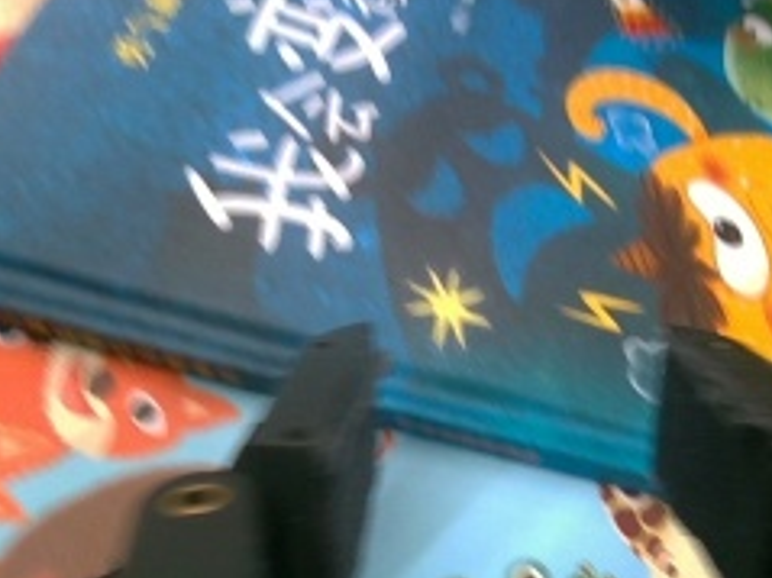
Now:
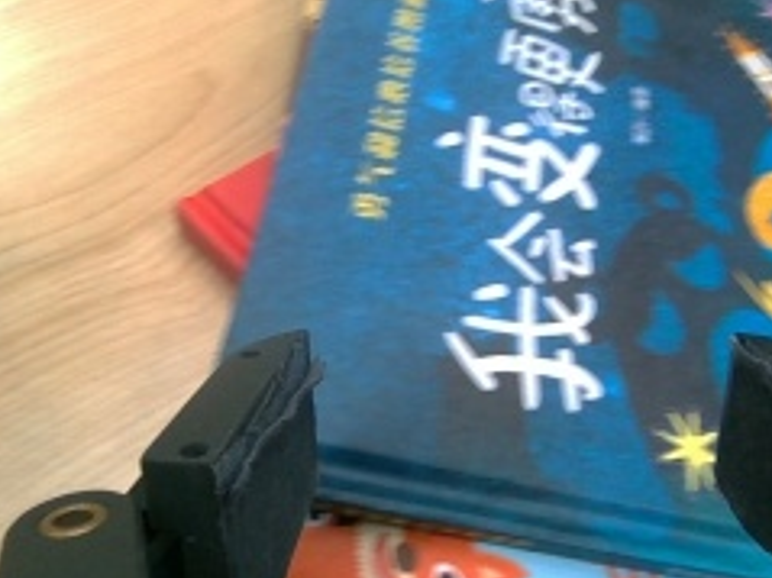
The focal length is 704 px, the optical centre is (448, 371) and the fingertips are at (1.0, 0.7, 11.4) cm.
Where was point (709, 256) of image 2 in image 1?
[509, 136]
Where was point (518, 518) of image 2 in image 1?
[228, 349]
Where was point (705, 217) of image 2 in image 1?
[515, 102]
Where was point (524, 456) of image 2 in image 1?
[249, 293]
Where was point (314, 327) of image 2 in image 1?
[40, 150]
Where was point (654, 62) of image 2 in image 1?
out of view
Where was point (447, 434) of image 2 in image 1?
[163, 262]
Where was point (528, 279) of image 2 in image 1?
[294, 133]
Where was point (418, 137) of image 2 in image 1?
out of view
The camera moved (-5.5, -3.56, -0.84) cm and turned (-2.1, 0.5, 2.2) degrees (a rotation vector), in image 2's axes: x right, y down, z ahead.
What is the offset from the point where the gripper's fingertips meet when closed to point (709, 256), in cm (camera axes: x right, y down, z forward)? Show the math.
Match in image 1: (509, 136)
Lens distortion: small
With the camera's turn undone = (509, 136) rotated by (2.1, -0.5, -2.2) degrees = (494, 105)
Disparity in x = 494 - 709 = -215 px
Pixels from centre = 494 - 448 = 46 px
Depth = (focal length * move right - pixels from centre * move ahead) / disparity = (704 * (-5.5) - 46 * (-0.84)) / (-215) = (-3872 - (-38.64)) / (-215) = -3833.36 / (-215) = 17.8 cm
Right of the camera = (x - centre x) * depth / focal length = (709 - 448) * 17.8 / 704 = 6.6 cm
Down from the camera = (y - centre y) * depth / focal length = (256 - 371) * 17.8 / 704 = -2.9 cm
Offset = (right, down, depth) - fingertips = (6.6, -2.9, 17.8) - (1.0, 0.7, 11.4) = (5.6, -3.6, 6.4) cm
Between the fingers? no
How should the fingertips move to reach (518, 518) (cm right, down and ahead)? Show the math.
Match in image 1: (228, 349)
Lens distortion: small
With the camera's turn undone = (228, 349) rotated by (2.1, -0.5, -2.2) degrees = (220, 332)
Disparity in x = 220 - 518 = -298 px
Pixels from centre = 220 - 448 = -228 px
Depth = (focal length * move right - pixels from centre * move ahead) / disparity = (704 * (-5.5) - (-228) * (-0.84)) / (-298) = (-3872 - 191.52) / (-298) = -4063.52 / (-298) = 13.6 cm
Right of the camera = (x - centre x) * depth / focal length = (518 - 448) * 13.6 / 704 = 1.4 cm
Down from the camera = (y - centre y) * depth / focal length = (518 - 371) * 13.6 / 704 = 2.8 cm
Offset = (right, down, depth) - fingertips = (1.4, 2.8, 13.6) - (1.0, 0.7, 11.4) = (0.4, 2.1, 2.2) cm
Between the fingers? no
